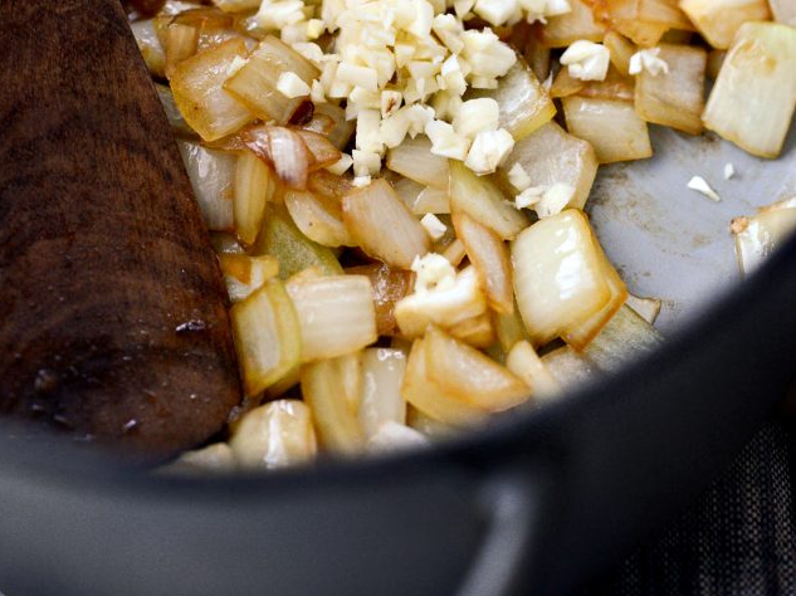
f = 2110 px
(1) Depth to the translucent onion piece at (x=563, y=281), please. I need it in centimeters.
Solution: ~26.4 centimeters
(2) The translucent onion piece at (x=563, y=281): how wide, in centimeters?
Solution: ~1.7 centimeters
